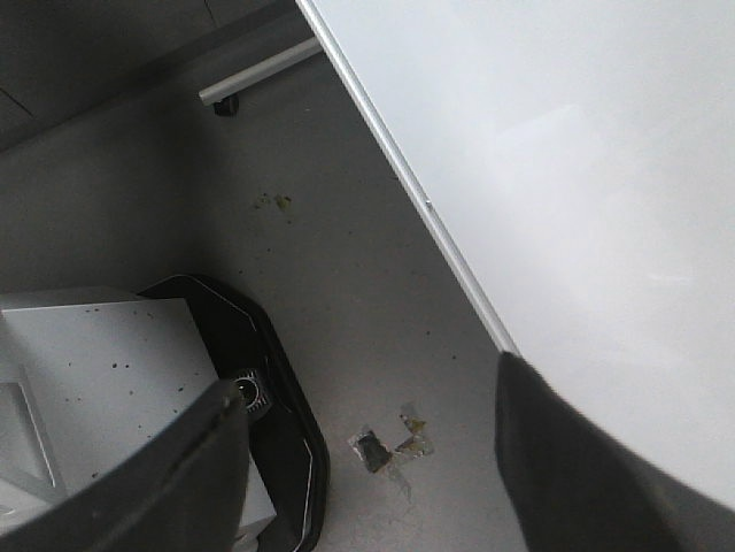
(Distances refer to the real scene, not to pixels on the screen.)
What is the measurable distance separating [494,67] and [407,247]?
76.6 centimetres

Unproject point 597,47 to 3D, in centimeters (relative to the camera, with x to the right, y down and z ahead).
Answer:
(12.6, -11.6, 30.9)

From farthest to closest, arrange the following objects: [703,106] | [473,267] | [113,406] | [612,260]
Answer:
1. [113,406]
2. [473,267]
3. [612,260]
4. [703,106]

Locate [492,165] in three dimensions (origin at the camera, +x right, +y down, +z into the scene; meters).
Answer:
(0.088, -0.067, 0.390)

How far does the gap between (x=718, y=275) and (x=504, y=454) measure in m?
0.24

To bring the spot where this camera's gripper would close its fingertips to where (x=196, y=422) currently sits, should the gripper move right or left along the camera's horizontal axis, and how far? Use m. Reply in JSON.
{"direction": "left", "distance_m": 0.030}

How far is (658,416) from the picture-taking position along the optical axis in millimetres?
338

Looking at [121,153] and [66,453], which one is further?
[121,153]

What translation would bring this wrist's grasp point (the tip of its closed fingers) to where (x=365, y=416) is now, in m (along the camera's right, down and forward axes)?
(0.000, 0.254, 0.938)

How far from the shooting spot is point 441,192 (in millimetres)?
439

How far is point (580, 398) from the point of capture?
38.2cm

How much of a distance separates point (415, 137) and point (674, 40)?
20.4 centimetres

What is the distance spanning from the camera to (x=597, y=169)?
328mm

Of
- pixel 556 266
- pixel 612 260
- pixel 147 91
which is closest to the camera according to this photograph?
pixel 612 260

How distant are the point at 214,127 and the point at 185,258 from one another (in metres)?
0.29

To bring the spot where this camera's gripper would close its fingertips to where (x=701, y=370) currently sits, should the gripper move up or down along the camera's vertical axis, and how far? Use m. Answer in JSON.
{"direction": "down", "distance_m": 0.027}

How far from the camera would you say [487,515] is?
3.293 feet

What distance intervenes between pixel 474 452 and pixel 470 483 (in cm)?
5.4

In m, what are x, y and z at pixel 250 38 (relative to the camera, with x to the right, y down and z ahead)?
(-0.243, -0.481, 1.222)

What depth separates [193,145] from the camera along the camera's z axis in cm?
120.2

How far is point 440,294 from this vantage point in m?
1.10

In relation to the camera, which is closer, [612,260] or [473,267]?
[612,260]

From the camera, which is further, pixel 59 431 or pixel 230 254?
pixel 230 254

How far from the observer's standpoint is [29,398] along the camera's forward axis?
0.55 metres

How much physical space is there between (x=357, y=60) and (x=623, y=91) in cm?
24.0

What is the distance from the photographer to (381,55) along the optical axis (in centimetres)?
45.4

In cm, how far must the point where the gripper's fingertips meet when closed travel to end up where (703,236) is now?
24.7
